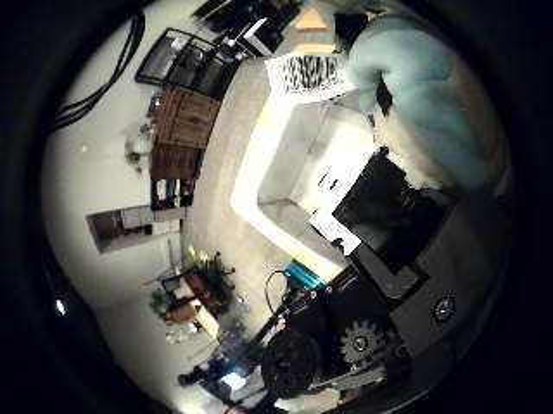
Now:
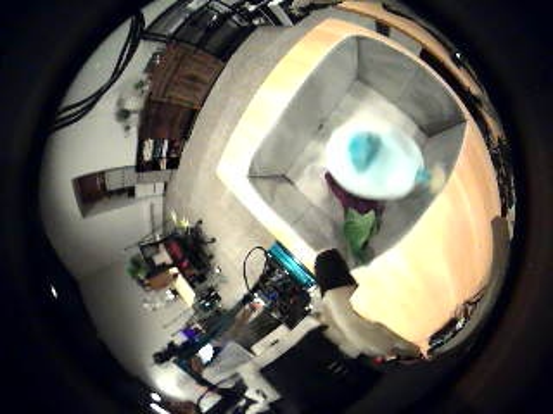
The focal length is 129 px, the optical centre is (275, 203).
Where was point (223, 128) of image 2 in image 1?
[230, 163]
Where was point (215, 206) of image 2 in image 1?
[231, 237]
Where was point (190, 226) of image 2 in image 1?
[209, 259]
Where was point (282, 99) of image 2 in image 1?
[275, 134]
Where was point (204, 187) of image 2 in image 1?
[219, 219]
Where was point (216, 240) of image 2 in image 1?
[236, 270]
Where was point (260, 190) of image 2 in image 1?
[268, 213]
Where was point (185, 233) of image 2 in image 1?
[205, 266]
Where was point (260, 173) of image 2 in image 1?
[267, 199]
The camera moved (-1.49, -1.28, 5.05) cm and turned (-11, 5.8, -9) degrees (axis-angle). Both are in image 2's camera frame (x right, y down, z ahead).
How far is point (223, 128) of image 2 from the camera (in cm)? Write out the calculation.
In image 1: (230, 163)
Lens distortion: too large to triangulate
Depth ~ 137.3 cm
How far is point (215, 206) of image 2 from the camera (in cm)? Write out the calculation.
In image 1: (231, 237)
Lens distortion: small
Corrected for the turn = (231, 237) rotated by (11, -5.8, 9) degrees = (214, 204)
Parallax in y = 204 - 206 = -2 px, too small to triangulate
Depth ~ 168.3 cm
